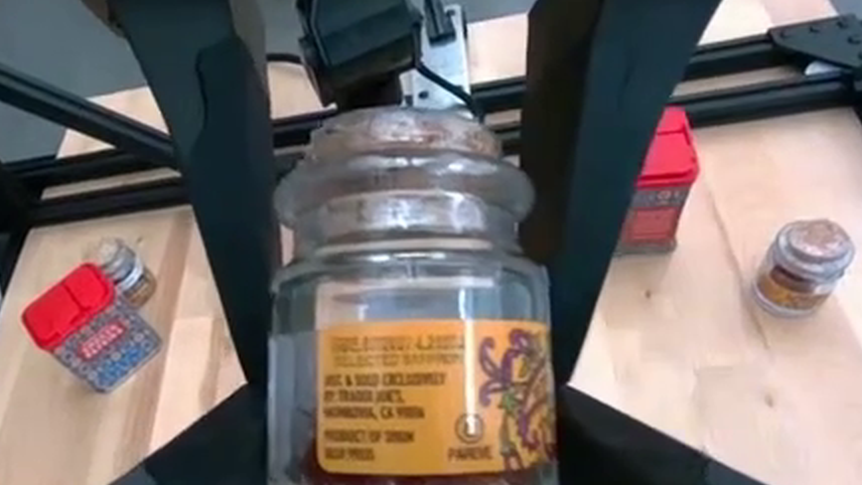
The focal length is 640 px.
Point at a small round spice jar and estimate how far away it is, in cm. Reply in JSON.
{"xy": [809, 251], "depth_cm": 36.9}
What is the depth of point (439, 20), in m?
0.607
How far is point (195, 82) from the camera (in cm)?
9.1
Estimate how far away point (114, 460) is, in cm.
47.1
